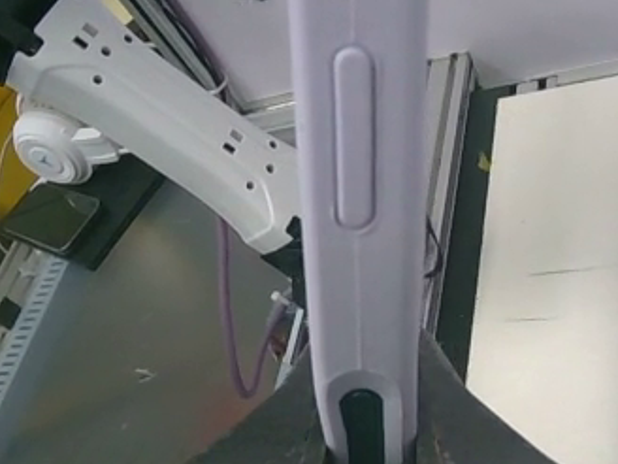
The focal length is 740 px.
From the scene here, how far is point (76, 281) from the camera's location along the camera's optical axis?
0.86 metres

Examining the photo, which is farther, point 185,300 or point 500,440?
point 185,300

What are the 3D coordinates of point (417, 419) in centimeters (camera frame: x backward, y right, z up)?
(-9.3, 1.4, -2.4)

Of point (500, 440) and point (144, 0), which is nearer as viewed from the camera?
point (500, 440)

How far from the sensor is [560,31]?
714 mm

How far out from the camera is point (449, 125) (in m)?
0.71

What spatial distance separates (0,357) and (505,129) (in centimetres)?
59.2

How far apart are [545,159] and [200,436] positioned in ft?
1.24

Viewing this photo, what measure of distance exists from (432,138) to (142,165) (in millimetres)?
368

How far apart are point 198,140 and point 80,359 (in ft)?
1.28

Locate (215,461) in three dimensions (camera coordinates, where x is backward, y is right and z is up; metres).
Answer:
(-0.084, -0.010, -0.026)

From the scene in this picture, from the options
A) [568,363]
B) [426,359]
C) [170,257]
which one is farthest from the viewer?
[170,257]

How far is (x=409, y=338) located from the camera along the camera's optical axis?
80mm

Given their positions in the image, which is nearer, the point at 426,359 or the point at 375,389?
the point at 375,389

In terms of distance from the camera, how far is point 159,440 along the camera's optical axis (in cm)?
64.6

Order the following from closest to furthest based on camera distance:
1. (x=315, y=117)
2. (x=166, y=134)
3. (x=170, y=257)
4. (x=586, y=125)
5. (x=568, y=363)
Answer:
(x=315, y=117)
(x=166, y=134)
(x=568, y=363)
(x=586, y=125)
(x=170, y=257)

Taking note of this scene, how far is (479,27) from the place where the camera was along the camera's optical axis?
2.408 ft

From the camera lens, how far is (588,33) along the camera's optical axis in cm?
70.8

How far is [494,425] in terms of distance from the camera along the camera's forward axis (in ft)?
0.30

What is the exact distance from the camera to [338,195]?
0.230 ft

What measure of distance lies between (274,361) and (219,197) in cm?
20.6

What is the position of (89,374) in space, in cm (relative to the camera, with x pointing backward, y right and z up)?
(-74.5, -21.5, -14.1)
